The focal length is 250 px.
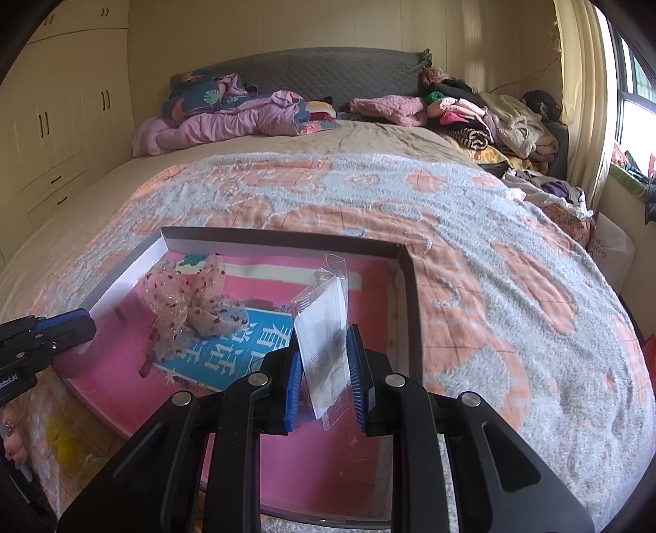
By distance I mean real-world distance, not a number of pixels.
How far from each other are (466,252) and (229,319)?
0.879 ft

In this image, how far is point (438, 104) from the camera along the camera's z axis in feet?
3.682

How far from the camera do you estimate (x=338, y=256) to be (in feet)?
0.814

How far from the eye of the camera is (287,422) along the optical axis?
0.063m

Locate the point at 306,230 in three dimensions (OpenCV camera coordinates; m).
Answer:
(-0.025, -0.049, 0.314)

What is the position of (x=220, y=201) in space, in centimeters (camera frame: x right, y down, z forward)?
(-18.8, -12.2, 41.1)

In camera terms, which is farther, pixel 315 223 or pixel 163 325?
pixel 315 223

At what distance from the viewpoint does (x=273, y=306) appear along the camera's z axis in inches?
8.53

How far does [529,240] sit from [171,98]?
5.533ft

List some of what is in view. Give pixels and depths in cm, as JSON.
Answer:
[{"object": "white card", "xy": [324, 328], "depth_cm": 10.9}, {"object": "box", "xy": [287, 237], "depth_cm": 25.2}, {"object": "pink quilt", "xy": [229, 118], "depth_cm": 103.1}]

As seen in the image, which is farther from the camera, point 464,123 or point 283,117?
point 464,123

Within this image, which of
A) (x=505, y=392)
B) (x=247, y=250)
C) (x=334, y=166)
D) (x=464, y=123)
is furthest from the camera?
(x=464, y=123)

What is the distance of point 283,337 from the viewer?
188mm

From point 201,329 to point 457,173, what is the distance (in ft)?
2.051

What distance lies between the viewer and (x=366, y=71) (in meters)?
1.386

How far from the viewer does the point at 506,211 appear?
379mm

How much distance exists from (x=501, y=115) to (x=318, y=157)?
1316 millimetres

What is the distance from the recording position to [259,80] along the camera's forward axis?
1478 mm
